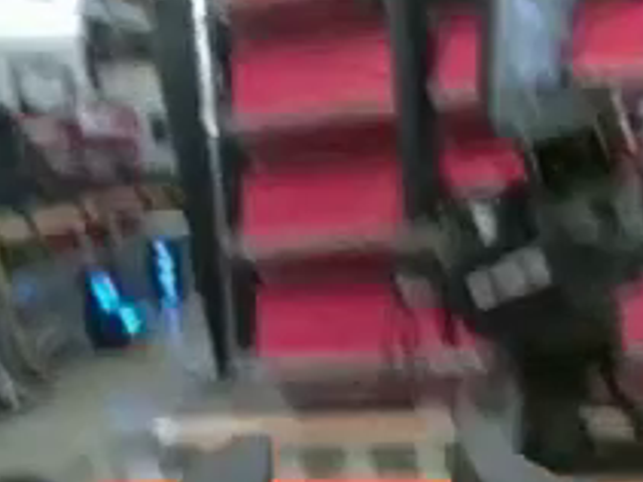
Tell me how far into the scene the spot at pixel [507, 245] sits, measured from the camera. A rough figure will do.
Roughly 0.6 meters.
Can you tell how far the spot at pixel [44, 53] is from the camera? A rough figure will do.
Estimated at 5.2 meters.
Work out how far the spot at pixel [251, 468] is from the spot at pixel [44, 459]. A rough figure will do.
Looks like 4.0 meters.
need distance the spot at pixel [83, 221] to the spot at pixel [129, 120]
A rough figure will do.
About 0.6 meters.
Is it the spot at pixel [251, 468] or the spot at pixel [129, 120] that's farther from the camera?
Probably the spot at pixel [129, 120].
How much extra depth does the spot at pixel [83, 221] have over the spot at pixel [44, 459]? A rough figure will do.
Around 1.5 meters deeper.
